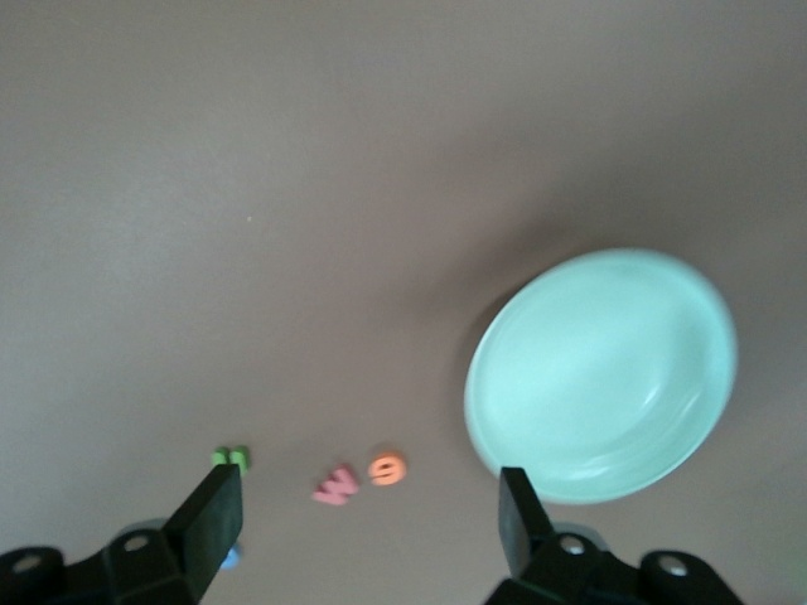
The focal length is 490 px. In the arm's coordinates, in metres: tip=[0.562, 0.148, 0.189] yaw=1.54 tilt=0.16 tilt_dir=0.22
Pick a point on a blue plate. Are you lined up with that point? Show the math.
Blue plate: pixel (600, 374)
Spot straight below the gripper: (377, 315)
Offset right in the picture ≈ 0.168 m
Offset up in the picture ≈ -0.051 m
Picture right, in the arm's axes = (cos(yaw), sin(yaw)) = (cos(1.54), sin(1.54)) = (0.031, 1.000)
Picture up, in the arm's axes = (-sin(yaw), cos(yaw)) = (-1.000, 0.031)
Move = offset right · picture right + offset up · picture up = 0.168 · (0.031, 1.000) + (-0.051) · (-1.000, 0.031) = (0.056, 0.166) m
Goal = tip + move = (0.562, 0.148) + (0.056, 0.166) = (0.618, 0.314) m
Length of the move = √(0.056² + 0.166²) = 0.175 m
Lined up (within 0.02 m)? 0.175 ≥ 0.02, so no
